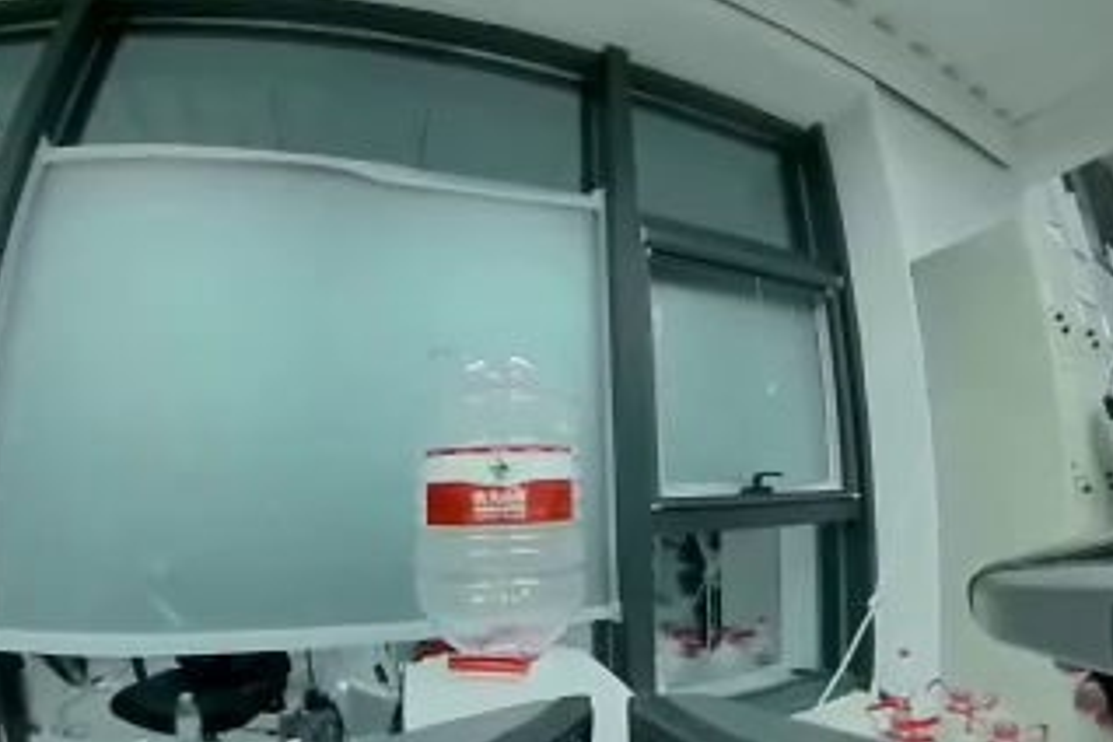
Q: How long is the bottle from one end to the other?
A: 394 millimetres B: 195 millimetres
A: A: 394 millimetres
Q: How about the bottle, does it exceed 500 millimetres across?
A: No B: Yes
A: A: No
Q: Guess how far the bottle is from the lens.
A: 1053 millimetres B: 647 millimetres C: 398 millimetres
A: B: 647 millimetres
